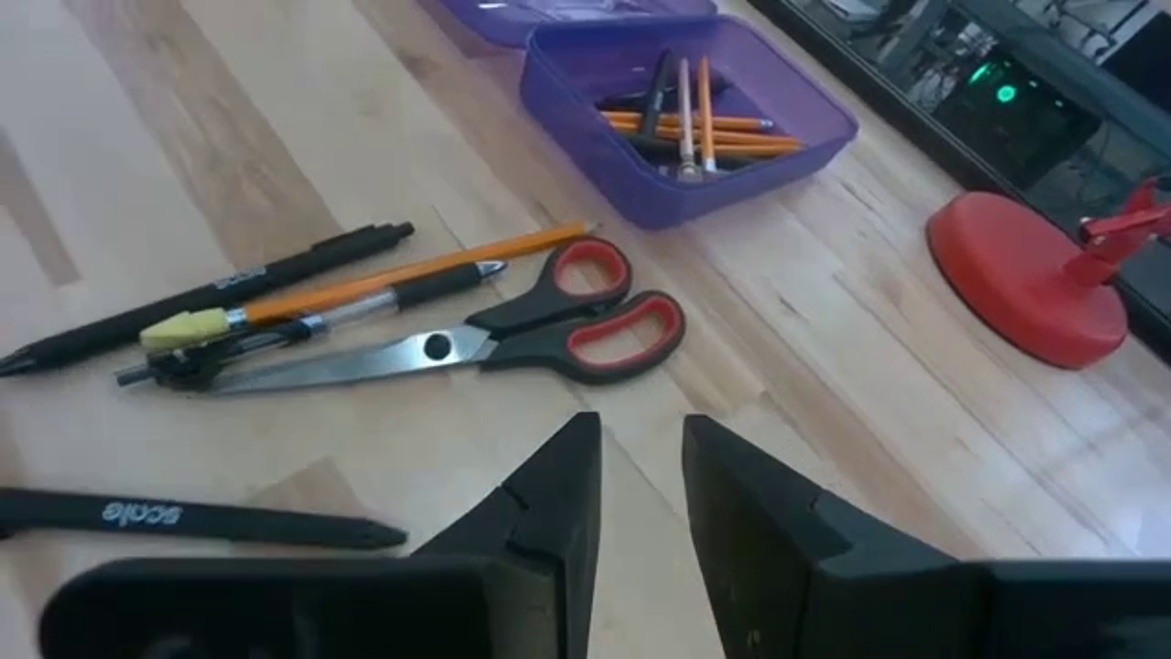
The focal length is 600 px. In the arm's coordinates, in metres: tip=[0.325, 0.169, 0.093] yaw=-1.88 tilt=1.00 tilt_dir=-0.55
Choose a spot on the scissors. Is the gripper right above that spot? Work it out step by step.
Scissors: pixel (494, 339)
Where the gripper would land: (499, 570)
Error right in the image ≈ -0.011 m
Error up in the image ≈ 0.091 m
Image right, in the arm's axes = (cos(yaw), sin(yaw)) = (cos(-1.88), sin(-1.88)) = (-0.304, -0.953)
Image up, in the arm's axes = (-sin(yaw), cos(yaw)) = (0.953, -0.304)
Move = error right × image right + error up × image up = -0.011 × (-0.304, -0.953) + 0.091 × (0.953, -0.304) = (0.090, -0.017) m
New position = tip + move = (0.325, 0.169) + (0.090, -0.017) = (0.415, 0.152) m
Length of the move = √(0.090² + (-0.017)²) = 0.092 m
Lined up (within 0.02 m)? 0.092 ≥ 0.02, so no
